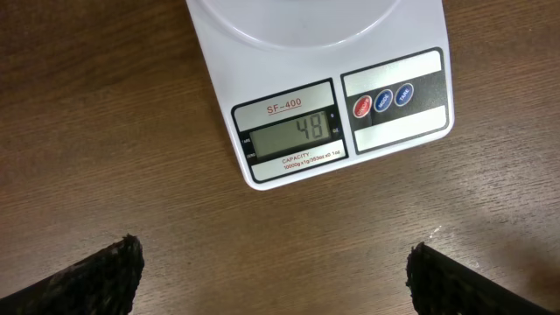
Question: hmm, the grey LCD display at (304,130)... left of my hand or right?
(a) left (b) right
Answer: (b) right

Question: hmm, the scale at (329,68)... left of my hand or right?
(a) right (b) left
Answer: (a) right

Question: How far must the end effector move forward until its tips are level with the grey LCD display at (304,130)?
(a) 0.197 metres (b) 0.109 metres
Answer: (b) 0.109 metres

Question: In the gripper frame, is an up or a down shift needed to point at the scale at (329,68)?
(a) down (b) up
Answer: (b) up

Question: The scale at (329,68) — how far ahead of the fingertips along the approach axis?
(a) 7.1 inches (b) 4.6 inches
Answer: (b) 4.6 inches

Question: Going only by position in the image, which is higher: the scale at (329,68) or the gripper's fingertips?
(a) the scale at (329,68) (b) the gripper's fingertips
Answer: (a) the scale at (329,68)

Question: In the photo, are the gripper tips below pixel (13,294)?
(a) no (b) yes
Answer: (a) no

